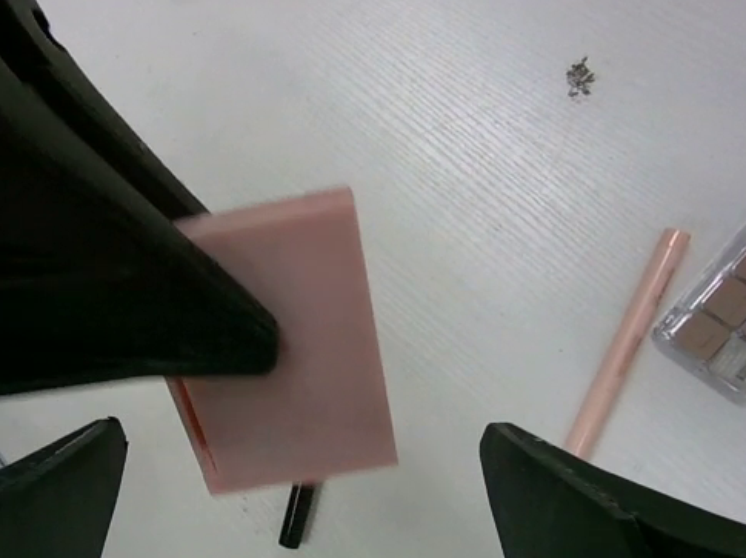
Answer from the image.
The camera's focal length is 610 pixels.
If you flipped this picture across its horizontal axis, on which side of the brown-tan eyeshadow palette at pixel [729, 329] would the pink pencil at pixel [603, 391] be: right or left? left
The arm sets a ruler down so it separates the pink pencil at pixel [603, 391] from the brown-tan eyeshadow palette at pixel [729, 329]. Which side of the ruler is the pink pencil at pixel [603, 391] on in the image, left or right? left
